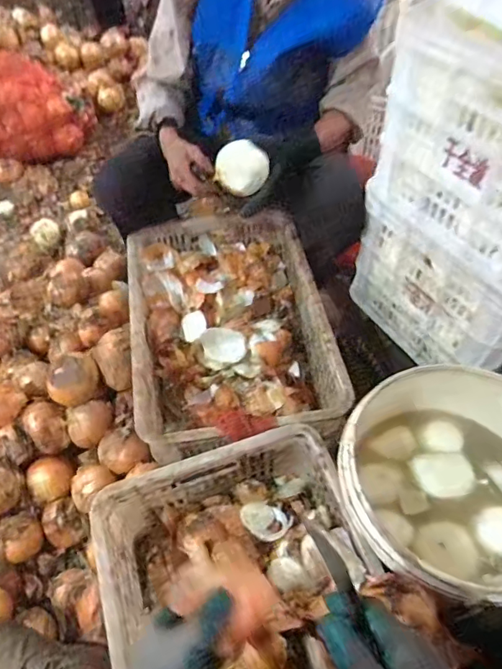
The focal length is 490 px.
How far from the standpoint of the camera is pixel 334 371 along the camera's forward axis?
849 millimetres

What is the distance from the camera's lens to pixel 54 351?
1.036 m

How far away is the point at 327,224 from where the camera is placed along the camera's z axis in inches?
45.38

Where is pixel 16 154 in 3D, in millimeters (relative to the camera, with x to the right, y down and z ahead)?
(-779, -597, 1598)

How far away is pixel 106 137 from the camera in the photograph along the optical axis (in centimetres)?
177.3

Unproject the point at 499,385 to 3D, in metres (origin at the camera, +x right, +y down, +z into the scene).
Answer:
(0.361, 0.075, 0.723)

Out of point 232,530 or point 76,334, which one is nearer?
point 232,530

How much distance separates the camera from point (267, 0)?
91.1 centimetres

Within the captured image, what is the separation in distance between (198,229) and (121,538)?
0.673 m

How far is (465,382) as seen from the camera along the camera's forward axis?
0.758m

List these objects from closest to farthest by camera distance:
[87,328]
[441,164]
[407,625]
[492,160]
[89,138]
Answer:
[407,625]
[492,160]
[441,164]
[87,328]
[89,138]

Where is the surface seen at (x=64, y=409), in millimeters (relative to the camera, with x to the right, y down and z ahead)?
(-370, 148, 951)

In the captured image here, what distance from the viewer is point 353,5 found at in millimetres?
939

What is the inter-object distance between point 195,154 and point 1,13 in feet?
4.767

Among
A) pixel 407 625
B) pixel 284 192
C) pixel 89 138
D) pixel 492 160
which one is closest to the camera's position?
pixel 407 625

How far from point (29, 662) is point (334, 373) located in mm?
647

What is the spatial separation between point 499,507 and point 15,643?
0.749m

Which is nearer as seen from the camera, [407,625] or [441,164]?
[407,625]

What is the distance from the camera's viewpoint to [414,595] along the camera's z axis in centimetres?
56.7

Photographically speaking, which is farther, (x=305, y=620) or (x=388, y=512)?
(x=388, y=512)

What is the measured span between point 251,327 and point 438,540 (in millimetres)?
512

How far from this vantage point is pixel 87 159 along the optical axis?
1.704m

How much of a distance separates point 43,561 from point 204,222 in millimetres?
764
